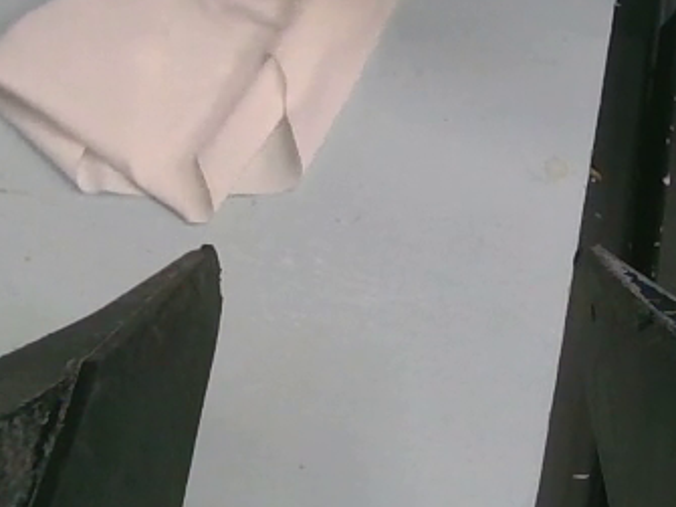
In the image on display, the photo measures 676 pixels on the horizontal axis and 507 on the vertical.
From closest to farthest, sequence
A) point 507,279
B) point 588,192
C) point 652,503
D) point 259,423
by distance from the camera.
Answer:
point 652,503
point 259,423
point 507,279
point 588,192

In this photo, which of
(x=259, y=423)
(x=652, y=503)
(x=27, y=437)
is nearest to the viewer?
(x=27, y=437)

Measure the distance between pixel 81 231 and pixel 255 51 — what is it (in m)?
0.101

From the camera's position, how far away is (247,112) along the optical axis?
1.047 ft

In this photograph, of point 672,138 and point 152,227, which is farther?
point 672,138

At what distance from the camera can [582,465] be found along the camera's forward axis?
0.308 meters

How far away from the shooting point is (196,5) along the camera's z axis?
1.073 ft

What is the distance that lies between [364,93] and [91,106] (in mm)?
109

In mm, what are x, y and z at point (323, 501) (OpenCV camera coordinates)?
(-4, 85, 284)

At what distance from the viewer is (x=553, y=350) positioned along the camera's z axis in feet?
1.031

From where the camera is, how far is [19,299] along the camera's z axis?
285 mm

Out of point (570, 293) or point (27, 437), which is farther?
point (570, 293)

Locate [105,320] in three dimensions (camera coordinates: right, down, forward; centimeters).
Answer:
(-3.2, 0.9, 11.3)

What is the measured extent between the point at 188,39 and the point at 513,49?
145mm

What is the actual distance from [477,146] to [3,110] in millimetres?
189

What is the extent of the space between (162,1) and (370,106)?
9.6cm

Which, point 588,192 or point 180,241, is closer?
point 180,241

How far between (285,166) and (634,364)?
0.219 m

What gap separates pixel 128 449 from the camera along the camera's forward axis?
4.24 inches

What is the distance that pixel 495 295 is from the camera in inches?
12.45

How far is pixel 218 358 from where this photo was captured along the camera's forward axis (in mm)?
291

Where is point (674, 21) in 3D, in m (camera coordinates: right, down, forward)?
(0.169, -0.116, 0.374)

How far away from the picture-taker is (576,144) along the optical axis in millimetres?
343
